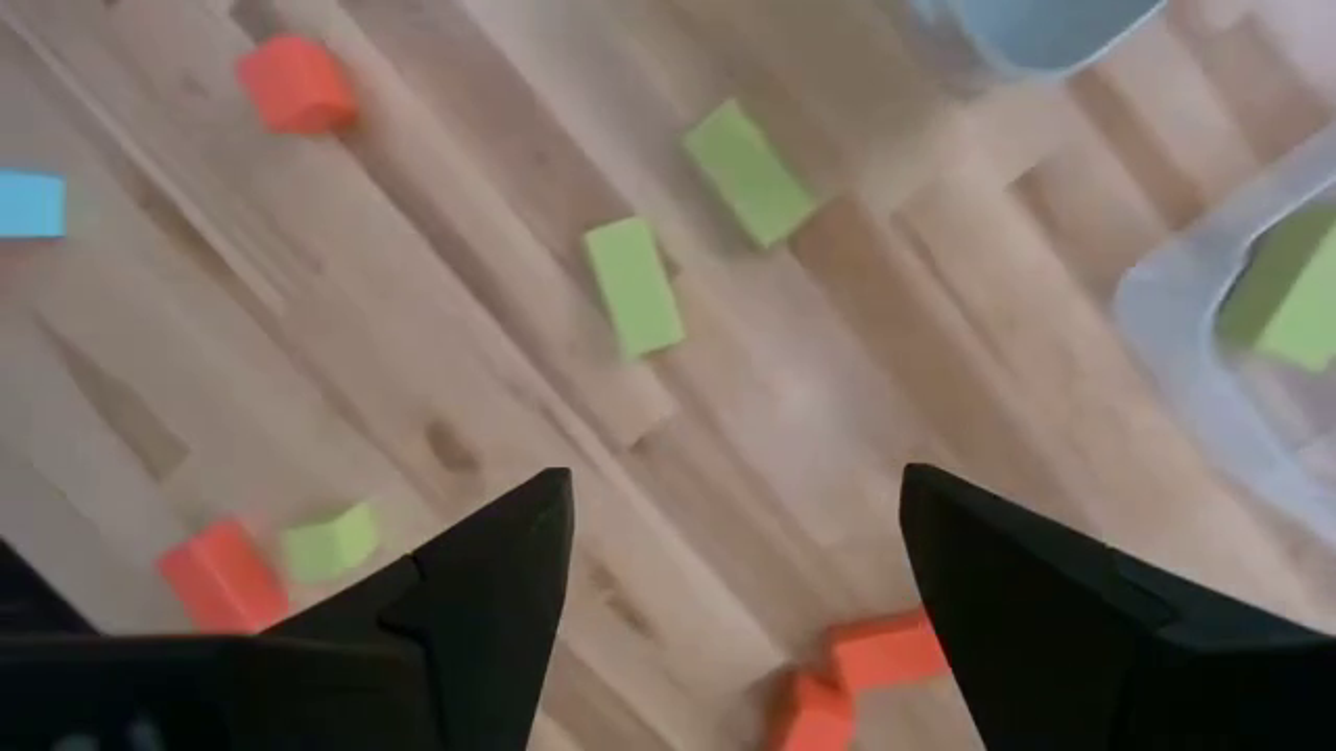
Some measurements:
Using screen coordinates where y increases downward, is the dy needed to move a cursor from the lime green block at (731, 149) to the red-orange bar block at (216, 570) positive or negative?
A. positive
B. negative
A. positive
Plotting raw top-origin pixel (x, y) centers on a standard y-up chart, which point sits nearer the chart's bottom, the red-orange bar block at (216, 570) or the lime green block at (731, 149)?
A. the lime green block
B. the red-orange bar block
A. the lime green block
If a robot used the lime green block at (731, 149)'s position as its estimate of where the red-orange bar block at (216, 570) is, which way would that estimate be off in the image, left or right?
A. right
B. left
A. right
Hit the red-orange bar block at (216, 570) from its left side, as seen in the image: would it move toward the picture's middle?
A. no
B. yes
B. yes
